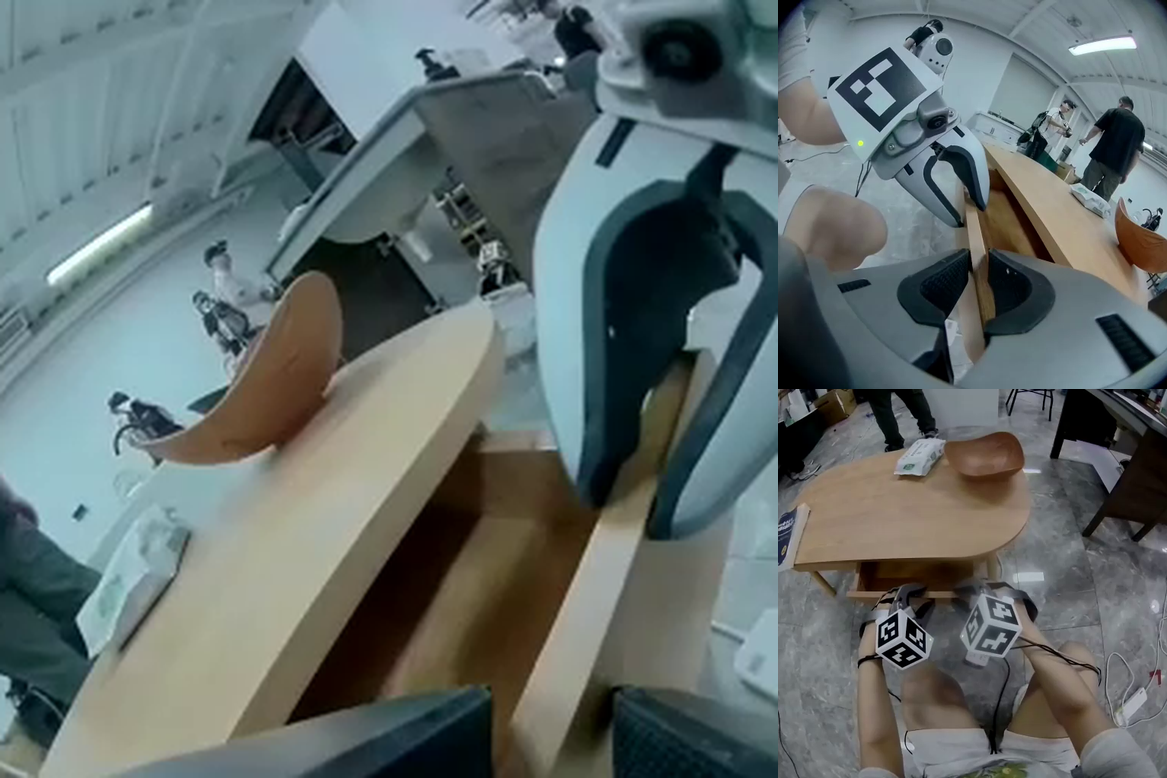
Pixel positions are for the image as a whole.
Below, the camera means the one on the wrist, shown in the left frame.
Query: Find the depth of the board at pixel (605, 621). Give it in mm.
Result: 81 mm
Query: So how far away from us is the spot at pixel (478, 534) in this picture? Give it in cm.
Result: 24.4 cm
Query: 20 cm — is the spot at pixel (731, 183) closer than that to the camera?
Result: yes
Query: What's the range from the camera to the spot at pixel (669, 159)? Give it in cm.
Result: 8.6 cm
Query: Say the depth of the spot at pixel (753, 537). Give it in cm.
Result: 37.8 cm
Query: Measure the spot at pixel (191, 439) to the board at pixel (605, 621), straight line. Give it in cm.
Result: 34.6 cm
